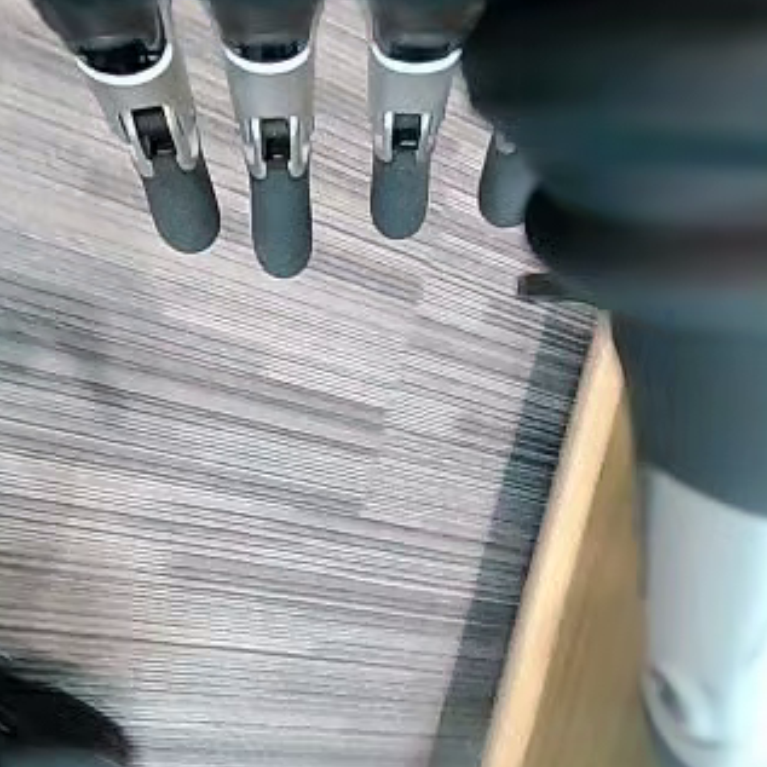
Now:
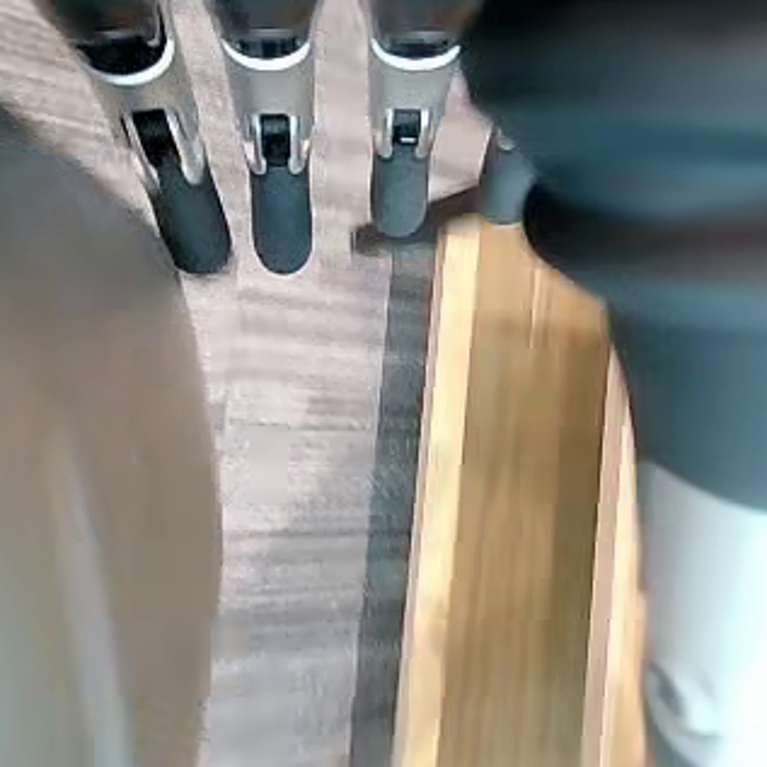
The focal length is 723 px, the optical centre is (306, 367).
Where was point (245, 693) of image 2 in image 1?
[361, 661]
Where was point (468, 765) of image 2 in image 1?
[550, 761]
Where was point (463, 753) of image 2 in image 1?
[547, 750]
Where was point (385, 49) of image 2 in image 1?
on the gripper
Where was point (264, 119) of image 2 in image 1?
on the gripper
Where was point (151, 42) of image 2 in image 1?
on the gripper
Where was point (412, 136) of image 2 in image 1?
on the gripper
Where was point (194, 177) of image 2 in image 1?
on the gripper
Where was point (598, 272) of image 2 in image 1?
on the gripper
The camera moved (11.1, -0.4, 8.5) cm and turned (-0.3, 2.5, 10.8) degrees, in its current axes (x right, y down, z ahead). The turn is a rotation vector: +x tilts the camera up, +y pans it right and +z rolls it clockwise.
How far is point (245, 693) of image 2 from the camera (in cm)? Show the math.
Match in image 1: (361, 661)
Lens distortion: small
With the camera's turn undone = (361, 661) rotated by (0.3, -2.5, -10.8) degrees = (383, 643)
Disparity in x = 383 - 245 = 138 px
Pixels from centre = 383 - 306 = 77 px
Depth = (focal length × move right - pixels from centre × move ahead) / disparity = (723 × 11.1 - 77 × 8.5) / 138 = (8025.3 - 654.5) / 138 = 7370.8 / 138 = 53.4 cm
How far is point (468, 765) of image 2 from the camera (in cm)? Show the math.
Match in image 1: (550, 761)
Lens distortion: small
With the camera's turn undone = (550, 761) rotated by (0.3, -2.5, -10.8) degrees = (582, 701)
Disparity in x = 582 - 468 = 114 px
Pixels from centre = 582 - 306 = 276 px
Depth = (focal length × move right - pixels from centre × move ahead) / disparity = (723 × 11.1 - 276 × 8.5) / 114 = (8025.3 - 2346) / 114 = 5679.3 / 114 = 49.8 cm
